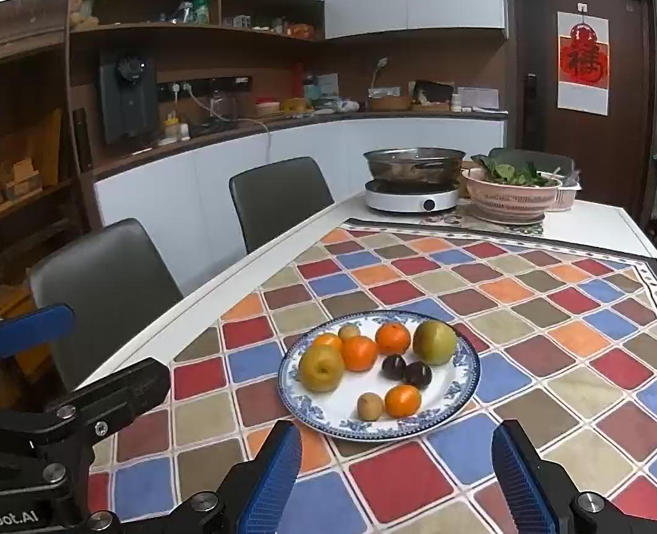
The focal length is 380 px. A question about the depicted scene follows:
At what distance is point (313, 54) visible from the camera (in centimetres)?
229.3

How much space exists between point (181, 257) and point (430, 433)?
1.101m

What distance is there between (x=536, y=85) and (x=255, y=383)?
2.383 meters

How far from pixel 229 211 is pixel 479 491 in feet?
4.312

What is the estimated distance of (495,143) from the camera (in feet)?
5.902

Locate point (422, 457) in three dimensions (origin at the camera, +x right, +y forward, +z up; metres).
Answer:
(0.077, 0.289, -0.162)

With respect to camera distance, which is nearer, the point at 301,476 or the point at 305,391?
the point at 301,476

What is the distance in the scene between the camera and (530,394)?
334mm

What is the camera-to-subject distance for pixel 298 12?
1.985 meters

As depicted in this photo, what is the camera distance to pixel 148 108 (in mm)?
1355

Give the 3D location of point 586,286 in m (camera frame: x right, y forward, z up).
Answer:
(0.419, 0.523, -0.020)

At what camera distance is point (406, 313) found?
48.4 cm

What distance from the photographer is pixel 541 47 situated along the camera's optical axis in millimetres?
1811

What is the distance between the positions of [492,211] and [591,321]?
1.421 ft

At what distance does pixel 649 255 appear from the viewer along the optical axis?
0.620m

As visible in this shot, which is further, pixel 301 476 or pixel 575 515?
pixel 301 476

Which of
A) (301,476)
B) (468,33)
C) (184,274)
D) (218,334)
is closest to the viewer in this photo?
(301,476)

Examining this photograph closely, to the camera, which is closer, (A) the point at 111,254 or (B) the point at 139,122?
(A) the point at 111,254

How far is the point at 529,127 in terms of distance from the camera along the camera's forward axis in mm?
2048

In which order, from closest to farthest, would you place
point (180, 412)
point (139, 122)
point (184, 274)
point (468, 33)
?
point (180, 412)
point (184, 274)
point (139, 122)
point (468, 33)

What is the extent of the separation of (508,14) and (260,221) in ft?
5.628

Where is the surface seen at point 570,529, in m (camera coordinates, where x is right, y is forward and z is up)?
(0.047, 0.051, -0.052)

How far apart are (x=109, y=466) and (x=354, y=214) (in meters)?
0.799
